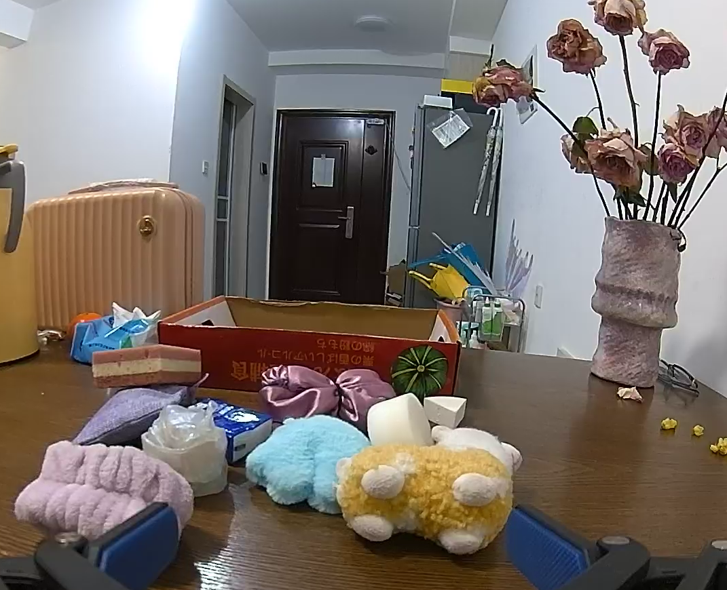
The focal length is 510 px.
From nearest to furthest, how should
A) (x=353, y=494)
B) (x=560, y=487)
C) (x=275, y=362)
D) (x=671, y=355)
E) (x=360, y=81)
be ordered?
(x=353, y=494)
(x=560, y=487)
(x=275, y=362)
(x=671, y=355)
(x=360, y=81)

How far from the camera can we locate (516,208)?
2578mm

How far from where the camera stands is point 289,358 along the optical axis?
519 millimetres

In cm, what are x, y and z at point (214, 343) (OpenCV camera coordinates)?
(-15.9, 4.9, 52.2)

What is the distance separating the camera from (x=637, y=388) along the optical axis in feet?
2.148

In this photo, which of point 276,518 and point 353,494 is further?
point 276,518

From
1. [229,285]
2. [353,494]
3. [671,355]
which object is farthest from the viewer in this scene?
[229,285]

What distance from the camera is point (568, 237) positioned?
5.538ft

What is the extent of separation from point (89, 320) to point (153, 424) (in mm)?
434

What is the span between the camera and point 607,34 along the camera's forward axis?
1.255 meters

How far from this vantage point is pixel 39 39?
109.19 inches

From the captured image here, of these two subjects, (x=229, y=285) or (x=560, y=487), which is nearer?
(x=560, y=487)

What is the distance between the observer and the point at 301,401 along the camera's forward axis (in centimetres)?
41.3

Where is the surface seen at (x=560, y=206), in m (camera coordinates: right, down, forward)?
(0.740, -0.358, 1.807)

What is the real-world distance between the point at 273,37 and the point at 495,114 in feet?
7.659

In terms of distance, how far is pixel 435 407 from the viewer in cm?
47.4

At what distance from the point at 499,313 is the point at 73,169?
2.720 meters

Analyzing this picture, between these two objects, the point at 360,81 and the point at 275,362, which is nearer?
the point at 275,362

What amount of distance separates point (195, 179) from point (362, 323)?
287.2 centimetres

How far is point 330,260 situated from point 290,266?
0.414m

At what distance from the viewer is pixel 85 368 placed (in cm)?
57.7

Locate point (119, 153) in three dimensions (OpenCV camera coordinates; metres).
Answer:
(-1.491, -0.943, 2.824)

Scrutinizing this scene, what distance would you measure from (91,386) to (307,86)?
15.791 feet
